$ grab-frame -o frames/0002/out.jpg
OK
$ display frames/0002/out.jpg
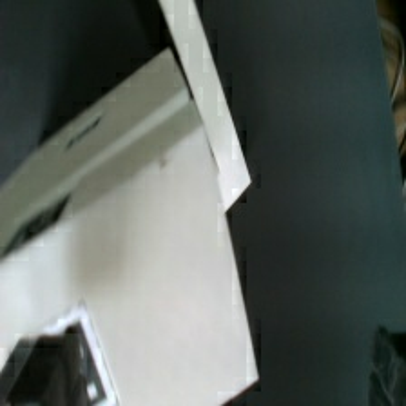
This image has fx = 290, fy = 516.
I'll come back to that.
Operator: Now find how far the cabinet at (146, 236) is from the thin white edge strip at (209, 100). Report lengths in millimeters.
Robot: 145
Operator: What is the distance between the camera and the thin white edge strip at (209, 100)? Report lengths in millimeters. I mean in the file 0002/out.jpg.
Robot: 223
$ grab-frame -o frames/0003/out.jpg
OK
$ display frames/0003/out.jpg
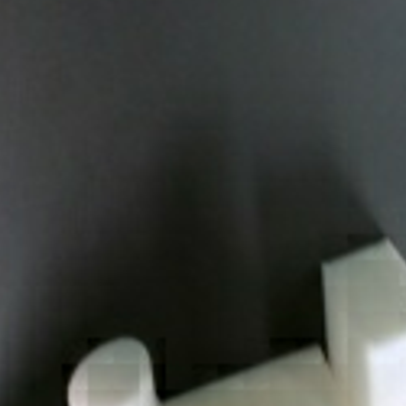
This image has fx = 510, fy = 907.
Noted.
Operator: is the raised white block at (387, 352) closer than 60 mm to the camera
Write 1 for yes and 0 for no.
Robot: 0
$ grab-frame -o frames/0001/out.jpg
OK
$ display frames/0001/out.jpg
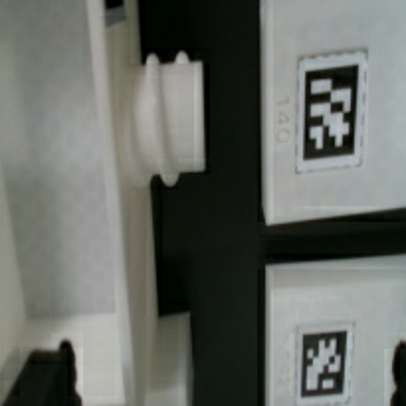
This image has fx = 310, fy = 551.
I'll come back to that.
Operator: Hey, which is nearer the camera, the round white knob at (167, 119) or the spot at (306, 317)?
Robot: round white knob at (167, 119)
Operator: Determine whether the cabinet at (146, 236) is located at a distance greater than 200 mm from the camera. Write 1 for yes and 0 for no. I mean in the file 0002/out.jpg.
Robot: 0
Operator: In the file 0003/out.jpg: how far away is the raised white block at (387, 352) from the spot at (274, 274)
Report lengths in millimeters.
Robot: 37
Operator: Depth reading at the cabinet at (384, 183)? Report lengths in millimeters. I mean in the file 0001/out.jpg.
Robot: 124
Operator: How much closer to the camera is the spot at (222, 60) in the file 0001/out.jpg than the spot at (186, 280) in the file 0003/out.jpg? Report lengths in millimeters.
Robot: 29
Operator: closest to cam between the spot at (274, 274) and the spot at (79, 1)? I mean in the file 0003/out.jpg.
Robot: spot at (79, 1)
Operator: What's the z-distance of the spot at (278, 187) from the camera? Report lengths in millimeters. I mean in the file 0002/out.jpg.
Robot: 279
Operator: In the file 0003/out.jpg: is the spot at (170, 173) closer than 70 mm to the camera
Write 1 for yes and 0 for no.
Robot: 0
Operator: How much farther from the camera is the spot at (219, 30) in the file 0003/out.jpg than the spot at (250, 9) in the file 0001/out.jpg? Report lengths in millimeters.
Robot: 21
